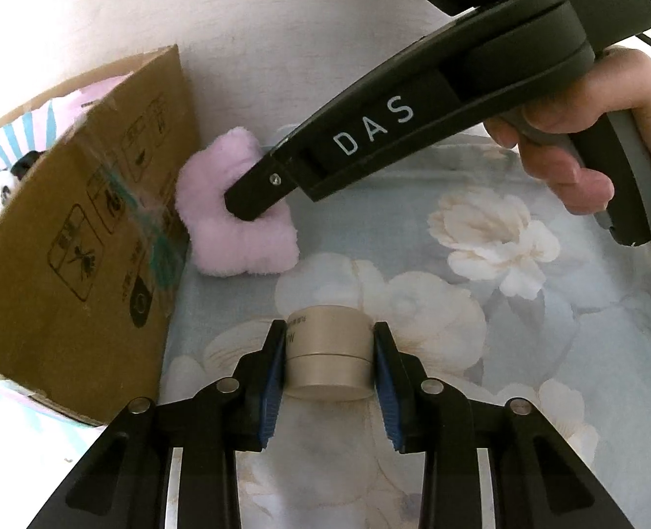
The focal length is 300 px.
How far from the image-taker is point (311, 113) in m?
0.196

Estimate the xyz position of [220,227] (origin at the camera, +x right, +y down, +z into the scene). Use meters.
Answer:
(-0.052, -0.019, 0.143)

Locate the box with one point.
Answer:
(86, 229)

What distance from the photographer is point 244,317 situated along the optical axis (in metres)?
0.158

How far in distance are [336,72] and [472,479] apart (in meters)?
0.220

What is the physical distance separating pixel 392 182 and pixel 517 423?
0.597 feet

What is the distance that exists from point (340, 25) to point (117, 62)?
149 millimetres

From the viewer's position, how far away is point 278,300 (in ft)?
0.537

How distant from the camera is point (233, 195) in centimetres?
12.1

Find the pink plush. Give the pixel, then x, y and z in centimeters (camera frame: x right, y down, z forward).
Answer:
(233, 234), at (-4.7, -1.6, 14.7)

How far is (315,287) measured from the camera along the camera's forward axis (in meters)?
0.167

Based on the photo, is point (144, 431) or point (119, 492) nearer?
point (119, 492)

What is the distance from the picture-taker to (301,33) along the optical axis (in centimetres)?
15.0

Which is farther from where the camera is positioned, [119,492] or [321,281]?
[321,281]

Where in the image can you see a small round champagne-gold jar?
(329,353)

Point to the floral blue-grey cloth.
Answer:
(550, 346)

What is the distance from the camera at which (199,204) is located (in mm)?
140

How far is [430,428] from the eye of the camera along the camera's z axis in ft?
0.223

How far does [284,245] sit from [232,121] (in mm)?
104

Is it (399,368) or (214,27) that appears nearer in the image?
(399,368)

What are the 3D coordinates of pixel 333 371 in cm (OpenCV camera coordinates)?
(0.3, 3.8, 10.4)
